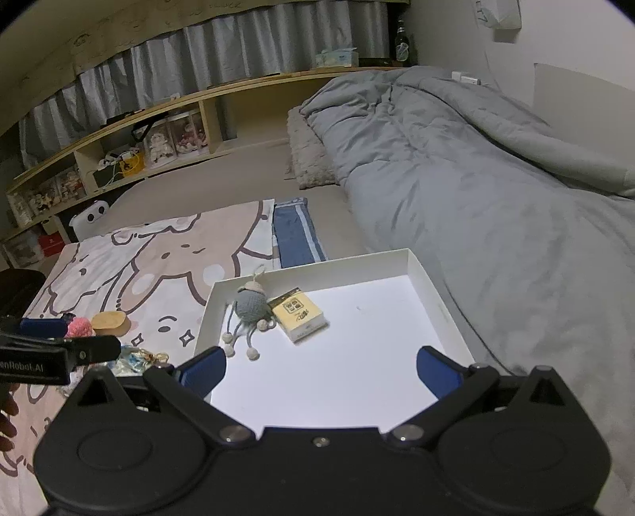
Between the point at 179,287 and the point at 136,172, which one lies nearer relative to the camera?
the point at 179,287

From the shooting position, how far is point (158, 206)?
852 mm

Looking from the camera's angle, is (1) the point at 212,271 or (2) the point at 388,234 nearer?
(2) the point at 388,234

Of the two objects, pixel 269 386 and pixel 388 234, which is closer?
pixel 269 386

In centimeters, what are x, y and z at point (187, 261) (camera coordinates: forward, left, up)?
(58.4, 29.2, 2.8)

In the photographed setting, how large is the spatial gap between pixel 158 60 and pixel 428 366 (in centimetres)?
169.6

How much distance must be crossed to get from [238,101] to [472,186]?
126.6cm

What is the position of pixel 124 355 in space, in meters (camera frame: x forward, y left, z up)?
(0.357, 0.299, -0.121)

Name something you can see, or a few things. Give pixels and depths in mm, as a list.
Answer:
- wooden oval block (108, 319): 435 mm
- grey crocheted doll (249, 305): 406 mm
- shallow white box (441, 305): 353 mm
- pink crocheted toy (79, 327): 352 mm
- yellow carton (300, 315): 395 mm

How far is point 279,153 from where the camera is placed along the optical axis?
1076 millimetres

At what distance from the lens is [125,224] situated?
79.0cm

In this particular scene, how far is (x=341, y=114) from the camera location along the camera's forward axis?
0.75 metres

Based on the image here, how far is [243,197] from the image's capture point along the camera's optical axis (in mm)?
843

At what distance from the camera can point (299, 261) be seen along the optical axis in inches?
21.43

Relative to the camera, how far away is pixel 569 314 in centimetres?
21.2

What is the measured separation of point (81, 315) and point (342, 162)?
71.6 cm

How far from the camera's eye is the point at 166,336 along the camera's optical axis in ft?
1.41

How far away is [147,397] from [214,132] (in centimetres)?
135.9
